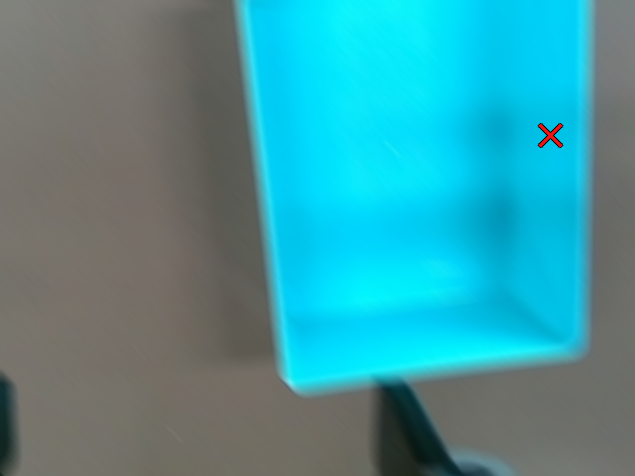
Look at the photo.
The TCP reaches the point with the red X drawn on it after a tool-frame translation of 25.8 centimetres to the right, 4.9 centimetres up and 32.9 centimetres forward.
